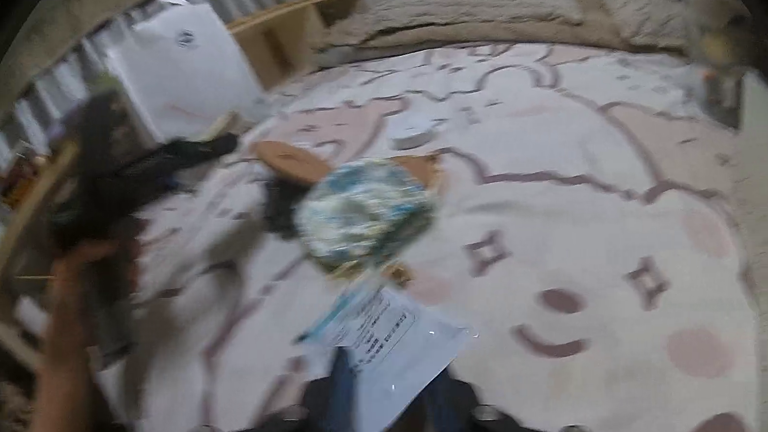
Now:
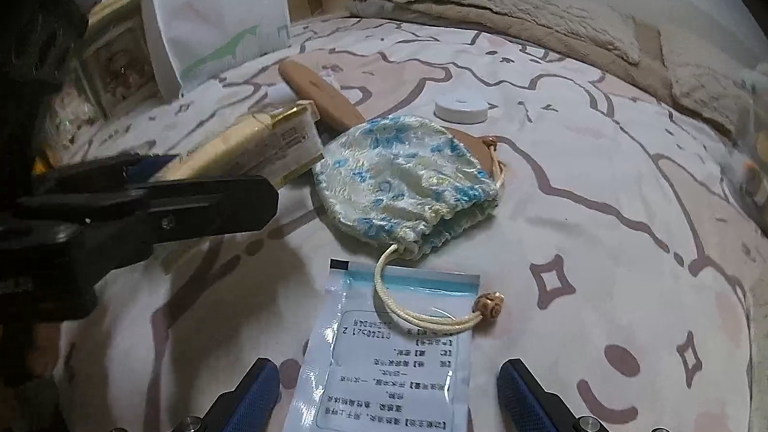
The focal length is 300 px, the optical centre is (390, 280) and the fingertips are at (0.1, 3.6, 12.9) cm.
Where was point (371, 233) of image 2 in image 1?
[338, 258]
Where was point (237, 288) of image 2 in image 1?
[257, 321]
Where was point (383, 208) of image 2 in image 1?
[343, 237]
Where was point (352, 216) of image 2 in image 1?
[324, 250]
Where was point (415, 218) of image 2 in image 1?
[365, 239]
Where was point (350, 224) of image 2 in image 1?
[323, 255]
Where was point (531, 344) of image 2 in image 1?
[467, 305]
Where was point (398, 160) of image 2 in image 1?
[352, 198]
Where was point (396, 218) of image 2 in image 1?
[352, 242]
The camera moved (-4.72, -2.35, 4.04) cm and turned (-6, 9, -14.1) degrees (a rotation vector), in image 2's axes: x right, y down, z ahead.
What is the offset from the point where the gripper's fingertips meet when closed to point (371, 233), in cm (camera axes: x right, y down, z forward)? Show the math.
Match in image 1: (338, 258)
Lens distortion: small
With the camera's turn undone = (338, 258) rotated by (6, -9, 14.1) degrees = (298, 206)
Disparity in x = 298 - 371 = -73 px
Pixels from centre = 298 - 390 = -92 px
Depth = (focal length × move right - pixels from centre × move ahead) / disparity = (300 × (-4.72) - (-92) × 4.04) / (-73) = (-1416 - (-371.68)) / (-73) = -1044.32 / (-73) = 14.3 cm
Right of the camera = (x - centre x) × depth / focal length = (371 - 390) × 14.3 / 300 = -0.9 cm
Down from the camera = (y - centre y) × depth / focal length = (233 - 280) × 14.3 / 300 = -2.2 cm
Offset = (right, down, depth) - fingertips = (-0.9, -2.2, 14.3) - (0.1, 3.6, 12.9) = (-1.0, -5.8, 1.4) cm
Between the fingers? no
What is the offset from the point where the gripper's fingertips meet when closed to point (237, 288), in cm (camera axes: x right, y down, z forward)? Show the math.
Match in image 1: (257, 321)
Lens distortion: small
With the camera's turn undone = (257, 321) rotated by (6, -9, 14.1) degrees = (194, 249)
Disparity in x = 194 - 237 = -43 px
Pixels from centre = 194 - 390 = -196 px
Depth = (focal length × move right - pixels from centre × move ahead) / disparity = (300 × (-4.72) - (-196) × 4.04) / (-43) = (-1416 - (-791.84)) / (-43) = -624.16 / (-43) = 14.5 cm
Right of the camera ≈ -8.1 cm
Down from the camera ≈ 0.4 cm
Offset = (right, down, depth) - fingertips = (-8.1, 0.4, 14.5) - (0.1, 3.6, 12.9) = (-8.2, -3.2, 1.6) cm
Between the fingers? no
